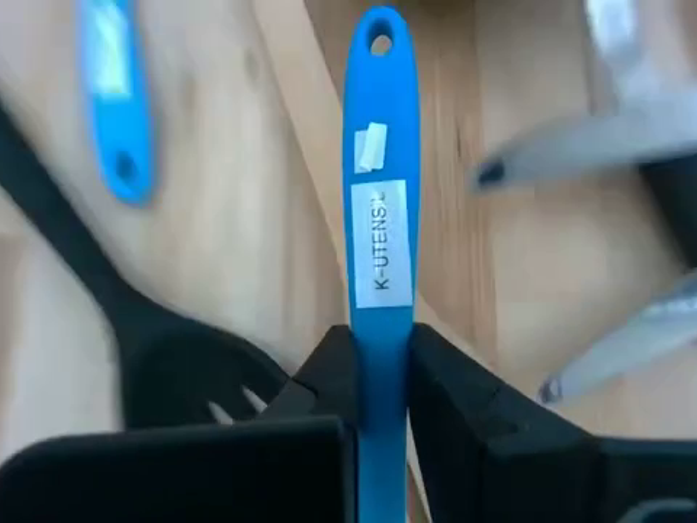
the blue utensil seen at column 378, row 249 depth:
99 mm
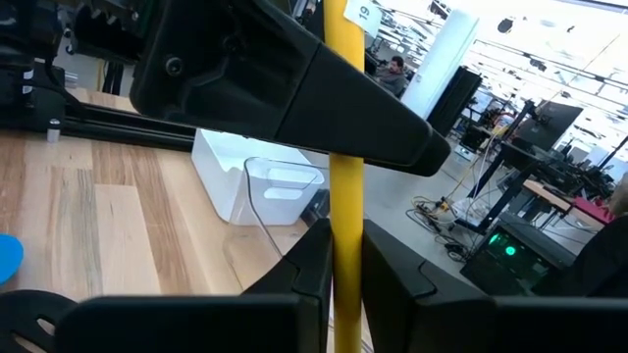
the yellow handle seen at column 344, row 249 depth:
90 mm
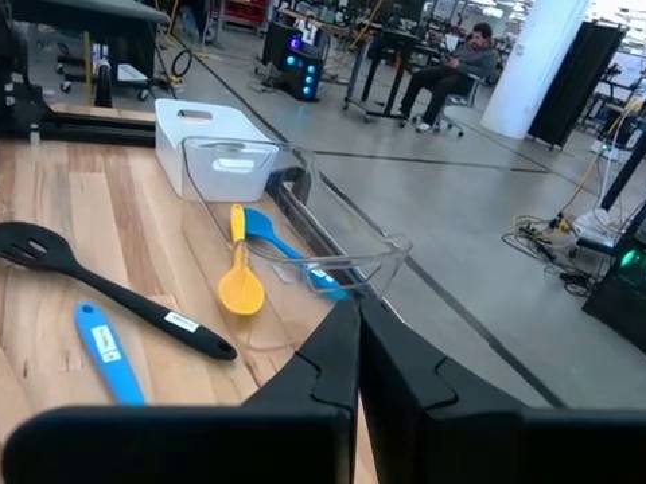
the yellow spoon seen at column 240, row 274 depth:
451 mm
